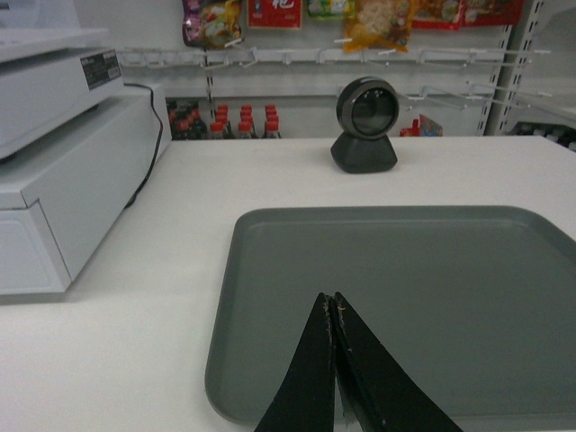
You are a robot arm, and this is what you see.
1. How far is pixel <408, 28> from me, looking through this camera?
1007 mm
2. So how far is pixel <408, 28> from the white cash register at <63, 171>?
998 mm
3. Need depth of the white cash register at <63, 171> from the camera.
314 mm
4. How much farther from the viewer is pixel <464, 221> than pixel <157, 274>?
79 mm
